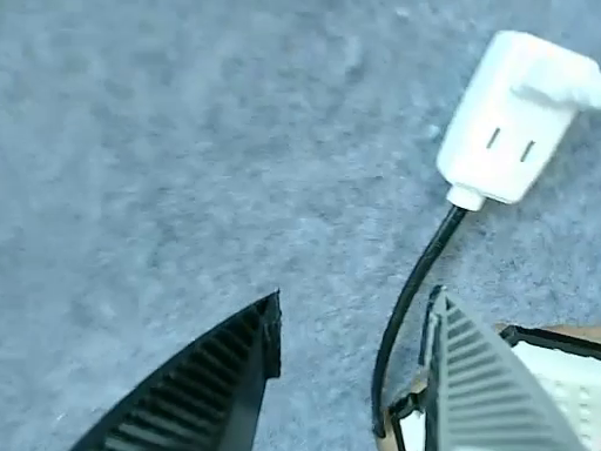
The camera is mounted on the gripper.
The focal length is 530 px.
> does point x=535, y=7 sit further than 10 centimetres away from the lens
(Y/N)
Y.
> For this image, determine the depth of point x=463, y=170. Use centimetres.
I'd estimate 17.9 centimetres.
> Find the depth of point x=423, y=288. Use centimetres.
It's roughly 21.0 centimetres from the lens.
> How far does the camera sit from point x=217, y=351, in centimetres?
Approximately 11.0 centimetres.
